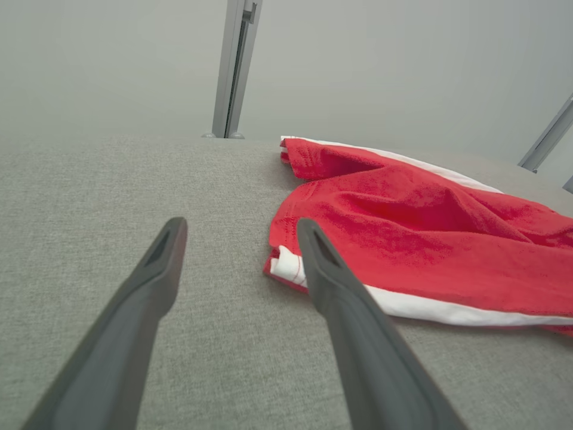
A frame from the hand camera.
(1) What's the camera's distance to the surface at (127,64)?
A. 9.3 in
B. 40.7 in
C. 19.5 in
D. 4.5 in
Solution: C. 19.5 in
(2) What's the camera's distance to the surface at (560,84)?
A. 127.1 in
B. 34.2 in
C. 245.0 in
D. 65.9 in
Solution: B. 34.2 in
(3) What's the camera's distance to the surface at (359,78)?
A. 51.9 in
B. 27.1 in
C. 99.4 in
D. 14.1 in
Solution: B. 27.1 in
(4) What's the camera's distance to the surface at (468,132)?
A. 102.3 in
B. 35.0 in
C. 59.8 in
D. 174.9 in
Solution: B. 35.0 in
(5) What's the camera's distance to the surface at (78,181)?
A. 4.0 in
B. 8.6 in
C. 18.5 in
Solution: B. 8.6 in
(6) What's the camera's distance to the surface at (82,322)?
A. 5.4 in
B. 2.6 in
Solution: A. 5.4 in
